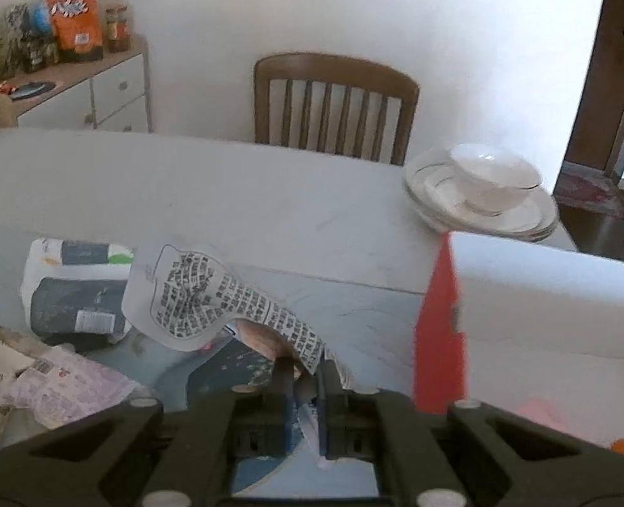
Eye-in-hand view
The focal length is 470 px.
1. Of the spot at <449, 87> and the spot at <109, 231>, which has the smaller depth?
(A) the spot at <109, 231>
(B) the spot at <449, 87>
(A)
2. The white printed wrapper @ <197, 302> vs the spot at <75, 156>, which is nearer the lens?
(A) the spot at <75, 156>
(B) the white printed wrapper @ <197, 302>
(B)
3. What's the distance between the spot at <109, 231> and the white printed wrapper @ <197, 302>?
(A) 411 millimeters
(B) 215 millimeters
(A)
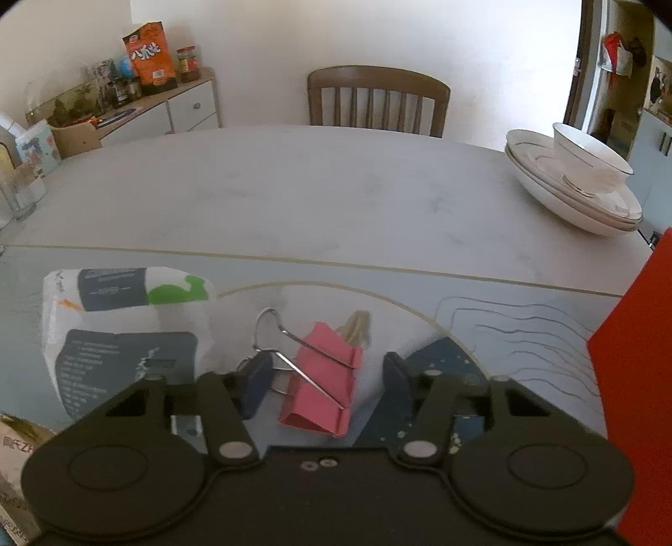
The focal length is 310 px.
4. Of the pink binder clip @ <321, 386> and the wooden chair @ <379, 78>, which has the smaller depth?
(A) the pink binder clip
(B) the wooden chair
(A)
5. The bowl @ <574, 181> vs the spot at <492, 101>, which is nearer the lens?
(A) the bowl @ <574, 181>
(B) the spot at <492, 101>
(A)
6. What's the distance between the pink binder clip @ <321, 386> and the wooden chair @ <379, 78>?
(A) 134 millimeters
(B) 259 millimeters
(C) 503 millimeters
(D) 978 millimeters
(D)
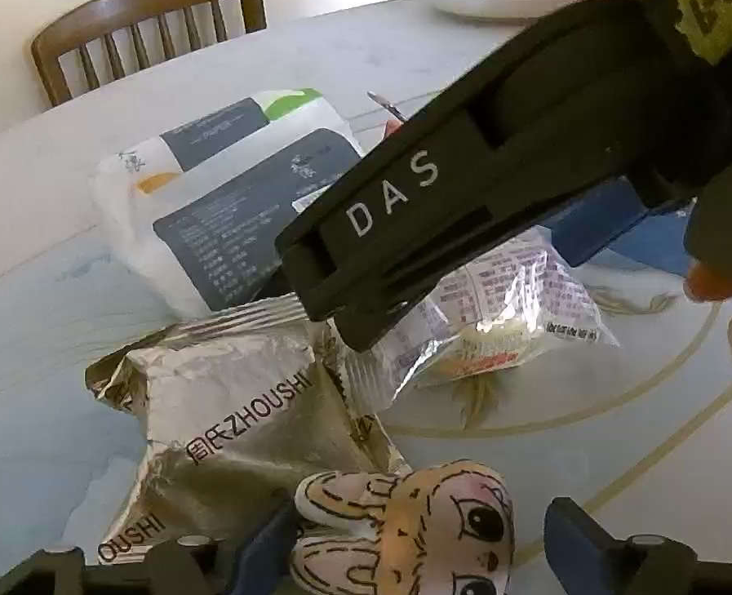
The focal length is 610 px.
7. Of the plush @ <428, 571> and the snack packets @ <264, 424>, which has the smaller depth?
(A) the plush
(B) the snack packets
(A)
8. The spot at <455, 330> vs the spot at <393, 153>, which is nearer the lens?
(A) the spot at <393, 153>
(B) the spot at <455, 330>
(A)
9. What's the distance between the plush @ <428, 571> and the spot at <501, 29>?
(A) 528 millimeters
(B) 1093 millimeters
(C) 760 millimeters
(A)
